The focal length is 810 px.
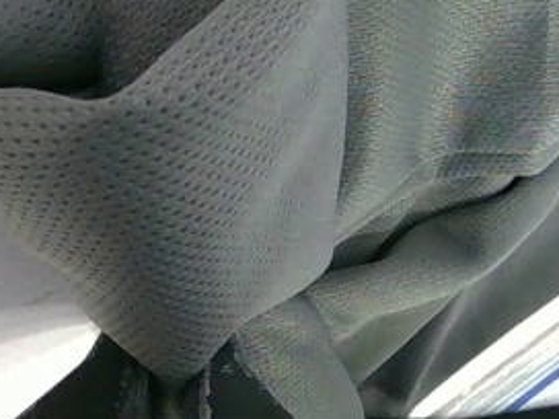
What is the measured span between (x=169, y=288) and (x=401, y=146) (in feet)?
0.206

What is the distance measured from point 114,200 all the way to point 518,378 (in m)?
0.354

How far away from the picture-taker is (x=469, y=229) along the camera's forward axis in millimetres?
185

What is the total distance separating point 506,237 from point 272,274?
0.082 meters

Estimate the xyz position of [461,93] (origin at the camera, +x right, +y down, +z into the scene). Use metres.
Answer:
(0.033, -0.021, 0.148)

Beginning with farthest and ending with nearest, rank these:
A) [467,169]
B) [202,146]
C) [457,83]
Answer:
[467,169]
[457,83]
[202,146]

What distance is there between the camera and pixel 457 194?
17.7 centimetres

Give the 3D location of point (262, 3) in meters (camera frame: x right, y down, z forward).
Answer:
(-0.002, -0.023, 0.090)

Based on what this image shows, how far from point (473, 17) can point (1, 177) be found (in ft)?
0.271

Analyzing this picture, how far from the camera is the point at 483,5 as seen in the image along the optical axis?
13.3 centimetres

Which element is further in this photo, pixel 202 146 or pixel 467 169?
pixel 467 169

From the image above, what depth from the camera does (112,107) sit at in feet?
0.274

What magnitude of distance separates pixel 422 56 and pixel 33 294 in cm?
7.6

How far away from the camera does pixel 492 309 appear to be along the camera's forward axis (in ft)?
0.854

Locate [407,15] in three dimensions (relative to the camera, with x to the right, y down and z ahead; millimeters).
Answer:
(20, -30, 127)

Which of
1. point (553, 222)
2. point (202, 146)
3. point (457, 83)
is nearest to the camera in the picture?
point (202, 146)

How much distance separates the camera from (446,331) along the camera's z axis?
0.802ft

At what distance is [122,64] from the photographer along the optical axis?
0.319ft

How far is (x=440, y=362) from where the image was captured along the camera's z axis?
0.263 metres

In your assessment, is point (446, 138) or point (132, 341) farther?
point (446, 138)

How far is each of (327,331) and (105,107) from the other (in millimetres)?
110

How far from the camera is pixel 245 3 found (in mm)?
90
